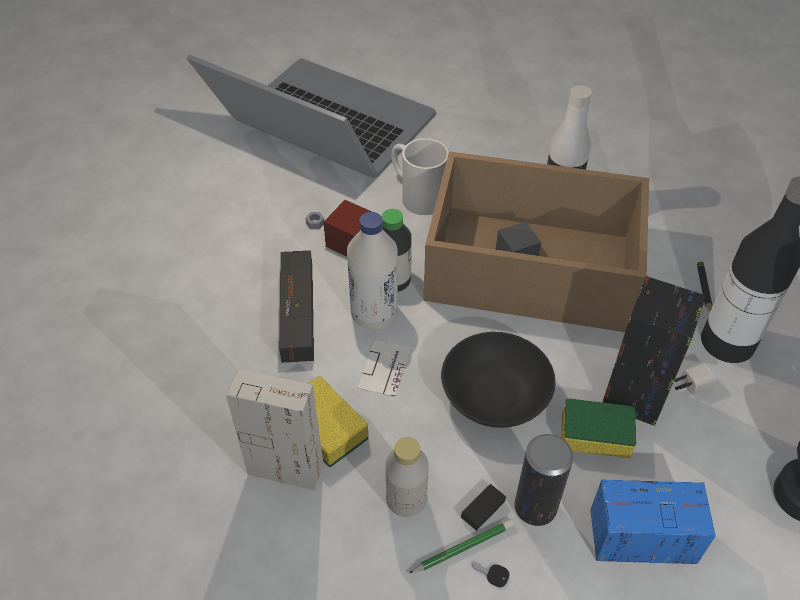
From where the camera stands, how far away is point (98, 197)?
1.428 metres

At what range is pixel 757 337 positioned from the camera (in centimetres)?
117.5

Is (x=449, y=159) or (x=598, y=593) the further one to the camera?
(x=449, y=159)

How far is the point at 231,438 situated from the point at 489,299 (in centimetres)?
41.2

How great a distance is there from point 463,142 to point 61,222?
0.683 metres

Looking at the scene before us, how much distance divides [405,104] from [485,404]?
2.115 feet

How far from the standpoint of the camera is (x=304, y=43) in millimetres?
1710

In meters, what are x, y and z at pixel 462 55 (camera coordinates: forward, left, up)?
(1.685, -0.121, 0.475)

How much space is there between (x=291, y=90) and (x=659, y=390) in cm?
87.9

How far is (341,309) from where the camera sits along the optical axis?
127.7 cm

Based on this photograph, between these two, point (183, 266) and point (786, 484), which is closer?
point (786, 484)

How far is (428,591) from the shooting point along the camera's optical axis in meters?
1.006

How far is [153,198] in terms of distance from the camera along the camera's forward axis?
1.427 metres

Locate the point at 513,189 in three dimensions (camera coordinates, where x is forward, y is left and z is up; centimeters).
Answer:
(133.9, -17.5, 17.0)

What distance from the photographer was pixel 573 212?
4.431ft

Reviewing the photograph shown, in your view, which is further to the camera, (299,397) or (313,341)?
(313,341)

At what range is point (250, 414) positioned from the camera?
0.982 meters
